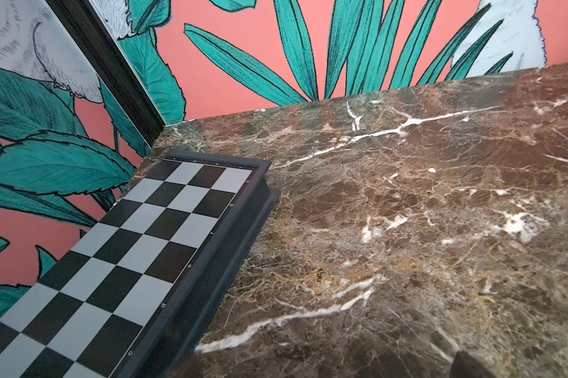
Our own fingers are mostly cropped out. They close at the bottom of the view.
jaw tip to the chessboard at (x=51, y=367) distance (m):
0.170
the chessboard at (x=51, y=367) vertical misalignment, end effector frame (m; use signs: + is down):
0.051
